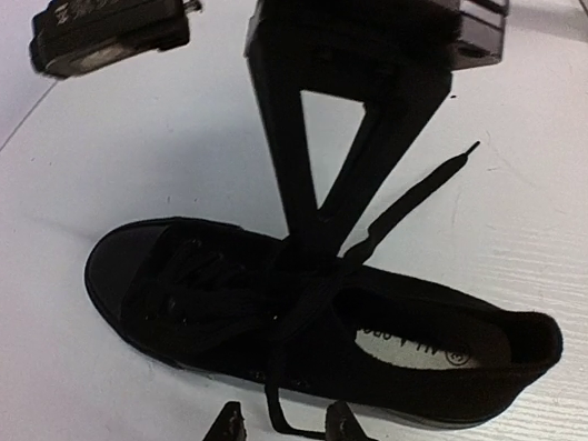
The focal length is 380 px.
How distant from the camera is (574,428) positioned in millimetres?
142

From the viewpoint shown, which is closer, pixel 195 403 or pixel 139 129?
pixel 195 403

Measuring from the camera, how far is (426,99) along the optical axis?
0.115 meters

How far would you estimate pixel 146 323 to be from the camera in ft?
0.585

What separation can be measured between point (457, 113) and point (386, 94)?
0.188 meters

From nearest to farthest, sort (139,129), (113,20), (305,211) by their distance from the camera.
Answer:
(113,20), (305,211), (139,129)

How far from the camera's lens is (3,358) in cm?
23.0

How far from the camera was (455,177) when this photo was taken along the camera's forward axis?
0.792 feet

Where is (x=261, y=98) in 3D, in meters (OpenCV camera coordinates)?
(-0.010, -0.039, 0.115)

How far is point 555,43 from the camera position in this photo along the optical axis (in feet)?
0.999

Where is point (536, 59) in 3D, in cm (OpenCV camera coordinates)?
(23.7, -15.7, 29.5)

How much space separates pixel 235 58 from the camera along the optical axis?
0.374 metres

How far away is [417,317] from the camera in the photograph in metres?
0.160

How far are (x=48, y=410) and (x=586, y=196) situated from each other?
404 millimetres

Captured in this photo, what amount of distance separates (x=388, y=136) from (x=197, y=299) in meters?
0.114

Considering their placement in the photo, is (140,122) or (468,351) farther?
(140,122)

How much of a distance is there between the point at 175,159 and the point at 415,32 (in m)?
0.246

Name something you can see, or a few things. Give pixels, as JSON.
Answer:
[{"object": "crossed laces", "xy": [306, 307]}]
